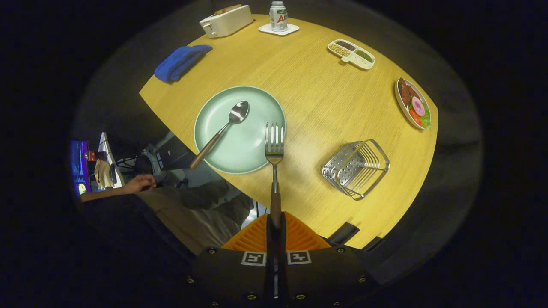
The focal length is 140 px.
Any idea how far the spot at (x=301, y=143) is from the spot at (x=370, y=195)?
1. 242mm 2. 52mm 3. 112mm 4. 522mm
1
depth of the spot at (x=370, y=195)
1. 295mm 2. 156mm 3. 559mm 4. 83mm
1
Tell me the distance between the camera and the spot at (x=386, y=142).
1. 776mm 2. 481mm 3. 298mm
3
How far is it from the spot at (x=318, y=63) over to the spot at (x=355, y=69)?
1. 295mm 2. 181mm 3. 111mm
3
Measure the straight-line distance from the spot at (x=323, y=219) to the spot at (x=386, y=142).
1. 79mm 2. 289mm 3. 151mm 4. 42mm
2
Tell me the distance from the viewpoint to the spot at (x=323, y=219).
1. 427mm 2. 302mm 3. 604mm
2
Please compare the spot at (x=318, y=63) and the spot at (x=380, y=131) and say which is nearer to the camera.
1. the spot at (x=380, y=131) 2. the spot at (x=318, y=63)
2
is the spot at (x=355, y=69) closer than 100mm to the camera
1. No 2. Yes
1
